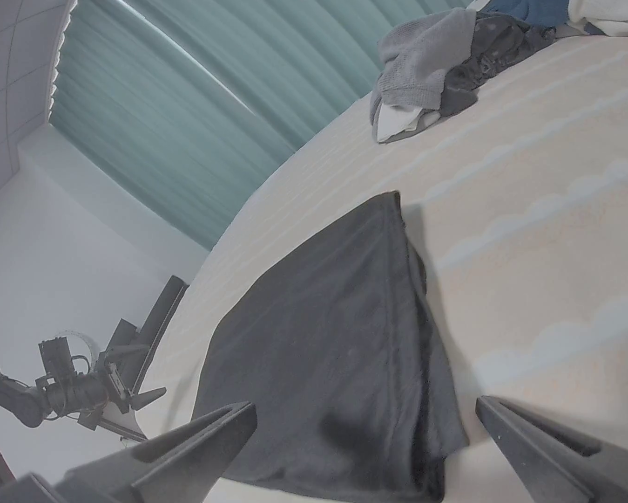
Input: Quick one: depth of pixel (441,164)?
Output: I'd say 204mm.
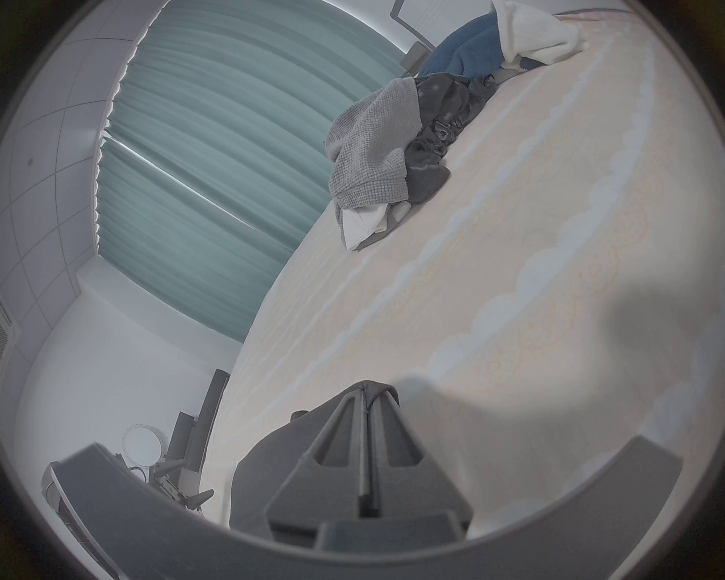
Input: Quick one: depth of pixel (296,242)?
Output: I'd say 1559mm.
